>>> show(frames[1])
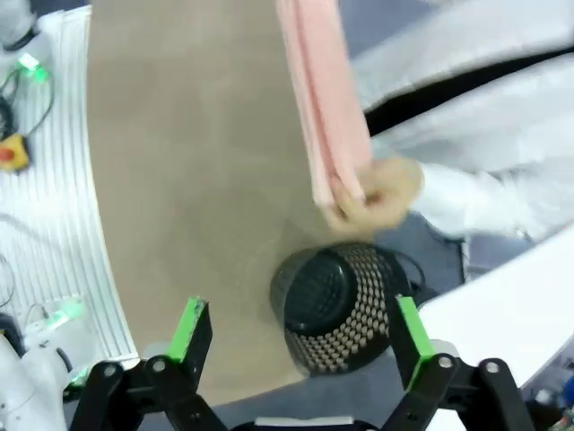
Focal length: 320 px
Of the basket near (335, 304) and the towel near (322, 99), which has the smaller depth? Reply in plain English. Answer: The towel, I think.
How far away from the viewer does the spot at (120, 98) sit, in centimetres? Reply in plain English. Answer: The depth is 60.7 centimeters.
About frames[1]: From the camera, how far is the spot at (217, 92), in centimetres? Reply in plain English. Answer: Roughly 66.5 centimeters.
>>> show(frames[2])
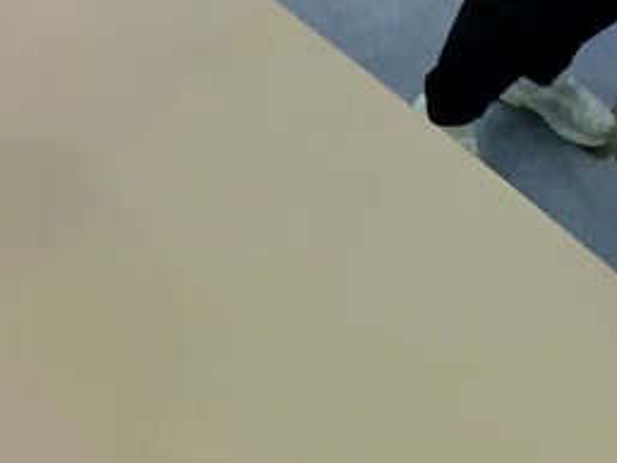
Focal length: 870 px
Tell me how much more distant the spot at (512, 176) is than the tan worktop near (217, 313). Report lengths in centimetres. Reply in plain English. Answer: Something like 107.4 centimeters.
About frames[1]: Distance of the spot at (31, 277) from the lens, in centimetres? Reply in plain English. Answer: Maybe 65.8 centimeters.
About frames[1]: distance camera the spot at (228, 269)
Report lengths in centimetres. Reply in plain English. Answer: Estimated at 67.1 centimeters.
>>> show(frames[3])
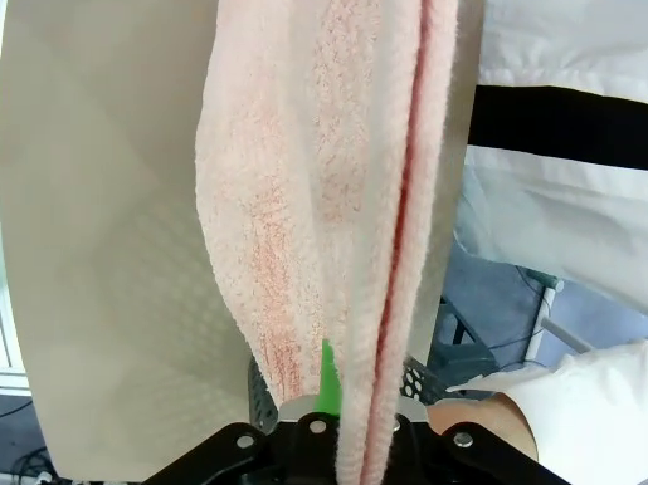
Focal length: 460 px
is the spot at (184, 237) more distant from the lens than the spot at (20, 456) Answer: no
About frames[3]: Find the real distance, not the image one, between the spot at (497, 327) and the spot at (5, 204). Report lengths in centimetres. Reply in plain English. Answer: Looks like 190.7 centimeters.
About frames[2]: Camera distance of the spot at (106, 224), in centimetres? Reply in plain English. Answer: Estimated at 79.0 centimeters.
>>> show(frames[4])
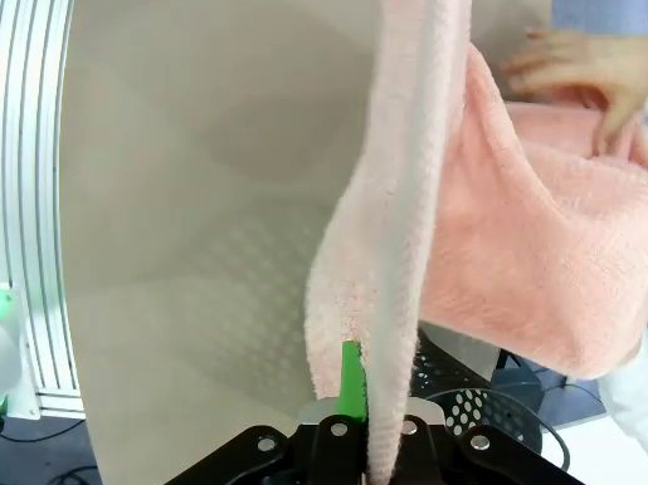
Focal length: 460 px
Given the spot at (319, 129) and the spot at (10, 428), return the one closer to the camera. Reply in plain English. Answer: the spot at (319, 129)
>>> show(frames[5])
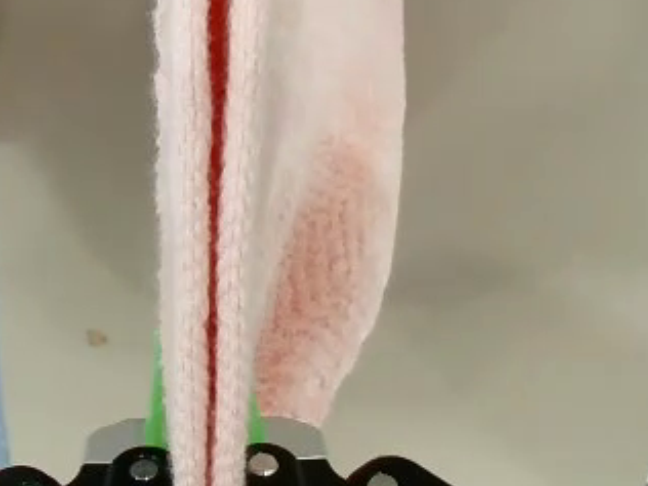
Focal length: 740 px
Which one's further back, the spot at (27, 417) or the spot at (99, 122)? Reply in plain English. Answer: Farther: the spot at (27, 417)
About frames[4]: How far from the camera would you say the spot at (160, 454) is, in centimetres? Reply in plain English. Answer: Looks like 56.6 centimeters.
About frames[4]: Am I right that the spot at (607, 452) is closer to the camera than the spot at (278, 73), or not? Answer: no
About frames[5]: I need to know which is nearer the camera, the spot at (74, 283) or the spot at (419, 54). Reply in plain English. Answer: The spot at (419, 54), I think.
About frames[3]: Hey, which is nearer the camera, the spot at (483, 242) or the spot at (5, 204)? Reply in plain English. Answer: Closer: the spot at (5, 204)
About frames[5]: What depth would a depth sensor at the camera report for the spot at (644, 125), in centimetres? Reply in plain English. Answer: Somewhere near 51.5 centimeters.
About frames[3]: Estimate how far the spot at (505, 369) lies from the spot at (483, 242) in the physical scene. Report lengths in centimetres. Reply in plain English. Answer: Looks like 164.1 centimeters.
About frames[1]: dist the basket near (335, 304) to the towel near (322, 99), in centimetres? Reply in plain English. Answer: They're about 51.8 centimeters apart.
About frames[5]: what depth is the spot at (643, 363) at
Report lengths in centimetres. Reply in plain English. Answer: The spot at (643, 363) sits about 57.2 centimeters away.
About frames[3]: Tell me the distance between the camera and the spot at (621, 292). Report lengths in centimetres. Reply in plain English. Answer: It's about 42.1 centimeters away.
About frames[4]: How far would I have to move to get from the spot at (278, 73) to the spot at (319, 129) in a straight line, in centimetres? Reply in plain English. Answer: Roughly 8.0 centimeters in a straight line.
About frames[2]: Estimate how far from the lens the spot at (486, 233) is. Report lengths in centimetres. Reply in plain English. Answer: Approximately 79.8 centimeters.
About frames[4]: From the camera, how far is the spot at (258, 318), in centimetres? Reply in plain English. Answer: Depth: 54.6 centimeters.
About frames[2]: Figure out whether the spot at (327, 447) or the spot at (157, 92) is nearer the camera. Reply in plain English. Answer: I'd say the spot at (327, 447).
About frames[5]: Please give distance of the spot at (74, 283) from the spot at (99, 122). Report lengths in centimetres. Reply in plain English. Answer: 14.3 centimeters
